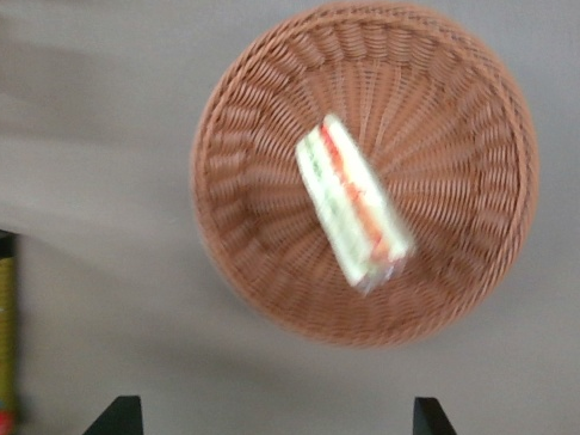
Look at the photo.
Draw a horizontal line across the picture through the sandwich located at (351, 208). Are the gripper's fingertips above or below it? Below.
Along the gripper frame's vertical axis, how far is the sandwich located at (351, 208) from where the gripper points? Up by 5.5 cm.
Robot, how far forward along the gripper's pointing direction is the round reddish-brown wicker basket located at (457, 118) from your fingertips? About 27.0 cm.
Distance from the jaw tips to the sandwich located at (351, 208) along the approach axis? About 20.0 cm.
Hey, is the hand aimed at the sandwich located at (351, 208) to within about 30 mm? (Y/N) N.
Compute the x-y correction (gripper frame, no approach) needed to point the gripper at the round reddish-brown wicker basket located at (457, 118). Right by 13.9 cm, then up by 13.0 cm.
